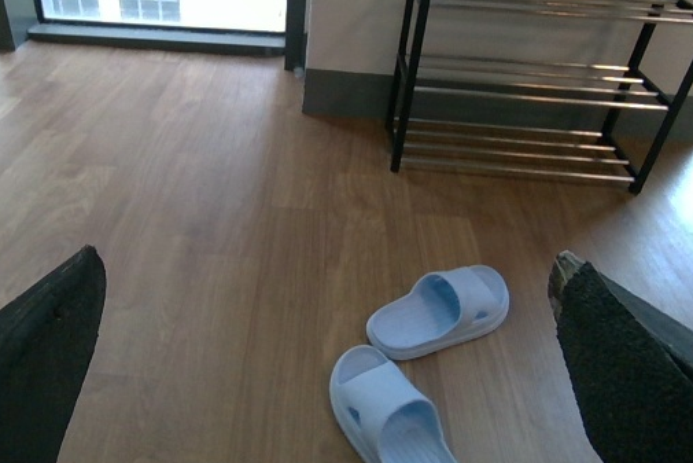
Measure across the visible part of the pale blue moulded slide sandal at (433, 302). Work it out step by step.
True span ≈ 9.3 cm
Edges: (425, 276), (448, 345)
Span in pixels = √((448 - 425)² + (345 - 276)²) = 73 px
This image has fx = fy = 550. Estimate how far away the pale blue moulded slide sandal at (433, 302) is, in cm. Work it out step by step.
Depth = focal length · true span / span in pixels = 550 · 9.3 / 73 = 70.1 cm
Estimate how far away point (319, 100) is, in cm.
123.3
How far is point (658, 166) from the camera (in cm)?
107.7
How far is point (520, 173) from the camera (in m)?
1.036
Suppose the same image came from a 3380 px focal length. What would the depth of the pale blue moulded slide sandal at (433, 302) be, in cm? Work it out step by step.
Depth = focal length · true span / span in pixels = 3380 · 9.3 / 73 = 430.6 cm
